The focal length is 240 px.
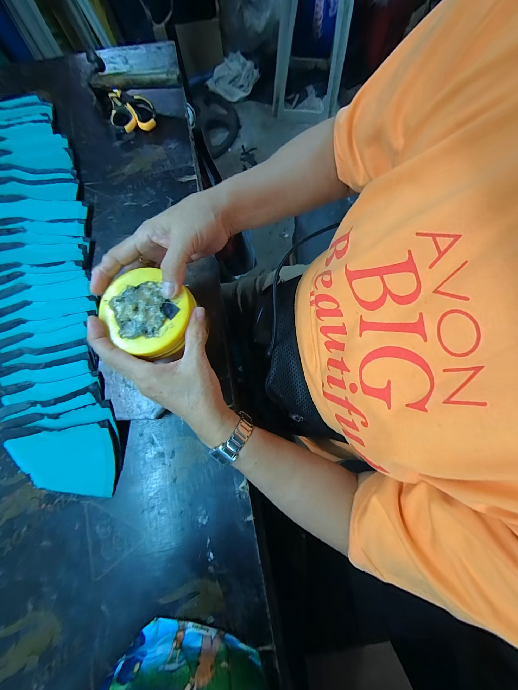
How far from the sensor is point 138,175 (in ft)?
1.337

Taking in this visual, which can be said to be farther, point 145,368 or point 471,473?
point 145,368

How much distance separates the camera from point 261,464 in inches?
9.41

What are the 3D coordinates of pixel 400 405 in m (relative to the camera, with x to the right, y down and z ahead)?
(0.106, 0.045, 0.177)

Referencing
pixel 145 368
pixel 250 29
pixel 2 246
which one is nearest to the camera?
pixel 145 368

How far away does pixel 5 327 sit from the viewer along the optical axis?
347 mm

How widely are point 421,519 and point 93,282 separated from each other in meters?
0.356

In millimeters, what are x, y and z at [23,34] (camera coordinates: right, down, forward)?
(-1210, -1597, 1213)

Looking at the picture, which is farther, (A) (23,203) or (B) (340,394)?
(A) (23,203)

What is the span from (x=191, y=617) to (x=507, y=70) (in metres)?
0.535

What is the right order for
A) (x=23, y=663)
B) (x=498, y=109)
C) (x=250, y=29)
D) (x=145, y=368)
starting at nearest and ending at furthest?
(x=498, y=109) → (x=145, y=368) → (x=23, y=663) → (x=250, y=29)

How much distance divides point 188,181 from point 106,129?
0.628 feet

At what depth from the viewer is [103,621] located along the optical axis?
27.8 cm

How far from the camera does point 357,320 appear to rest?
220 millimetres

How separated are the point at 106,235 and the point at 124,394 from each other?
0.863ft

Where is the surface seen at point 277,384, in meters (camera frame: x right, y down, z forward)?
(0.024, 0.050, 0.300)

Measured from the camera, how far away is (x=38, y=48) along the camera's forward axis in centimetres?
126.1

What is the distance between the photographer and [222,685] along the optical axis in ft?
0.766

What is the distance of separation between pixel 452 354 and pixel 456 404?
3.2cm

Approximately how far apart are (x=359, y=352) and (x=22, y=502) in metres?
0.456

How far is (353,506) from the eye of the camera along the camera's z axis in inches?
9.74

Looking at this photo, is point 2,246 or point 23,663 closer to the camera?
point 23,663

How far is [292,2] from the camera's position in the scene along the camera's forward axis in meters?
0.888
